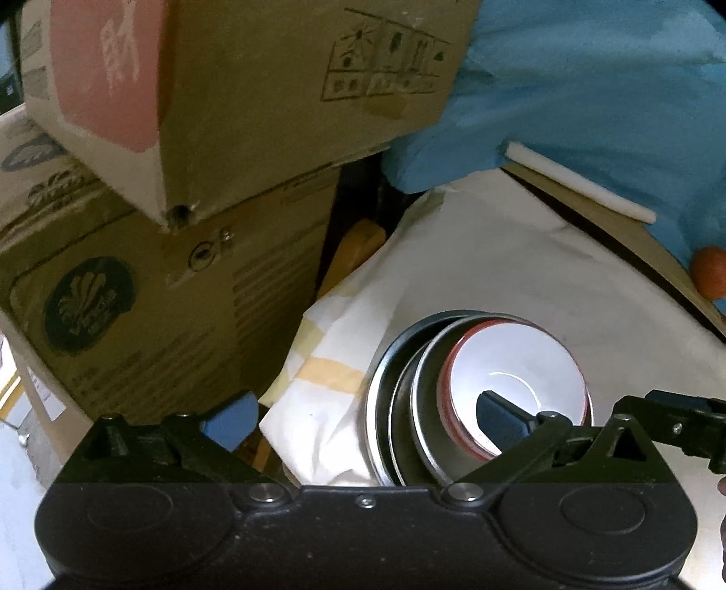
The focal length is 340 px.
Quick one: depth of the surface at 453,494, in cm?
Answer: approximately 5.7cm
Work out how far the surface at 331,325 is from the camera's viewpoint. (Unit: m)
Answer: approximately 0.219m
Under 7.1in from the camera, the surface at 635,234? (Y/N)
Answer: N
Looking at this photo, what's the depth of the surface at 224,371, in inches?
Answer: approximately 8.1in
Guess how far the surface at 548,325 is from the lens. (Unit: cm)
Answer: approximately 29.2cm
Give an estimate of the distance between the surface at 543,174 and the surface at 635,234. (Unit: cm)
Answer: approximately 14.1cm
